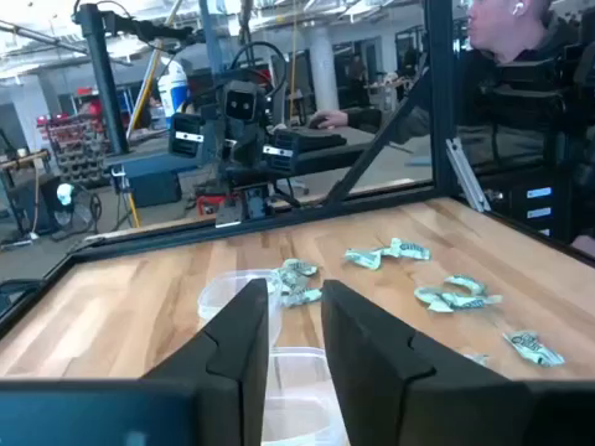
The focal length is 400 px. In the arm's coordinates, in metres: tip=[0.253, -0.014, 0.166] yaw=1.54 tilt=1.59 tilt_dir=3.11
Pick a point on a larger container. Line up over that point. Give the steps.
Larger container: pixel (303, 420)
Where the gripper would land: below the picture
Offset right in the picture: about -0.006 m
Offset up in the picture: about 0.107 m
Picture right, in the arm's axes = (cos(yaw), sin(yaw)) = (cos(1.54), sin(1.54)) = (0.031, 1.000)
Picture up, in the arm's axes = (-sin(yaw), cos(yaw)) = (-1.000, 0.031)
Move = offset right * picture right + offset up * picture up = -0.006 * (0.031, 1.000) + 0.107 * (-1.000, 0.031) = (-0.107, -0.003) m
New position = tip + move = (0.253, -0.014) + (-0.107, -0.003) = (0.146, -0.017) m
Length of the move = sqrt((-0.107)^2 + (-0.003)^2) = 0.107 m
Already lined up (within 0.02 m)? 0.107 >= 0.02, so no
